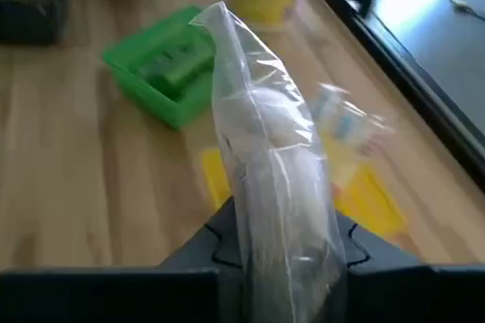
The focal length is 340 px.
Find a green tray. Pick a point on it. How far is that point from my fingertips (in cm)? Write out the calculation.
Where the fingertips would meet: pixel (275, 195), depth ~ 10.9 cm
Green tray: pixel (151, 81), depth ~ 36.4 cm
Forward = object depth - fingertip depth = 36.4 - 10.9 = 25.5 cm
Right of the fingertips ~ -10.9 cm
Down from the fingertips ~ -8.1 cm
Total distance = sqrt(forward**2 + right**2 + down**2) = sqrt(25.5**2 + (-10.9)**2 + (-8.1)**2) = 28.9 cm
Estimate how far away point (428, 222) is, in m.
0.35
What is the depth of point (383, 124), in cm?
30.2
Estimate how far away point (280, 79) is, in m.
0.11
